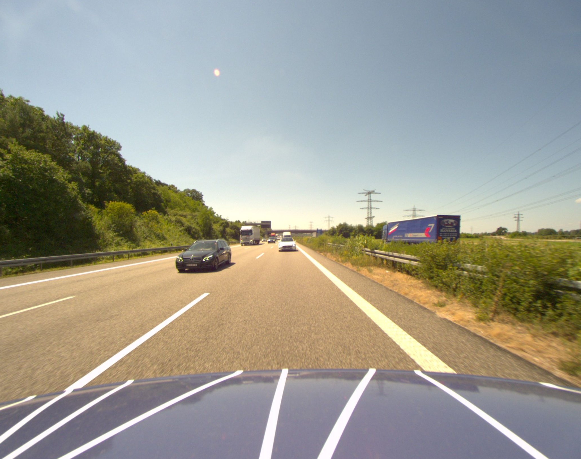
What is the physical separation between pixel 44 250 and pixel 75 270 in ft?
19.2

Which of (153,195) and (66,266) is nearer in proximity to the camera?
(66,266)

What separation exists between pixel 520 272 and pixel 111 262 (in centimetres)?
2281

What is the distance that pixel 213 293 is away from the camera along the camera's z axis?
302 inches

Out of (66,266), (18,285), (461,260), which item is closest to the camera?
(461,260)

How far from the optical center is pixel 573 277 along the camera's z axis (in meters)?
3.84

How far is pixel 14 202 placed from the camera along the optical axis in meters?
16.3

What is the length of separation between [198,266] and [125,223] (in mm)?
24555

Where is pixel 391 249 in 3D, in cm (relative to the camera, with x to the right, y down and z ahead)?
(407, 85, 1048)

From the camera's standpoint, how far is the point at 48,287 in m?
9.22

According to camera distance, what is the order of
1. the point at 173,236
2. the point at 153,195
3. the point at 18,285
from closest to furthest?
the point at 18,285
the point at 173,236
the point at 153,195

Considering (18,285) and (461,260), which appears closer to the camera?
(461,260)

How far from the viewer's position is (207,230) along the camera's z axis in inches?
2235

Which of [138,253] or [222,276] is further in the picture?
[138,253]

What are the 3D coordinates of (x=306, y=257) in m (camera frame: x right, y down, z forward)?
(1.18, 2.17, 19.88)

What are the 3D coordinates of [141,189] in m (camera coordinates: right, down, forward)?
(-25.81, -6.77, 44.35)

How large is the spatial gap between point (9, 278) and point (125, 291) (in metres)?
9.15

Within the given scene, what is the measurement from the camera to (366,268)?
1167 centimetres

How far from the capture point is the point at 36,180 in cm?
1782

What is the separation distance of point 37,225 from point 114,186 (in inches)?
783

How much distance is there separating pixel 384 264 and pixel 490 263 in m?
5.86

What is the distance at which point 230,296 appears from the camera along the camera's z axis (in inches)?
284

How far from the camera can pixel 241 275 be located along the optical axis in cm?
1124
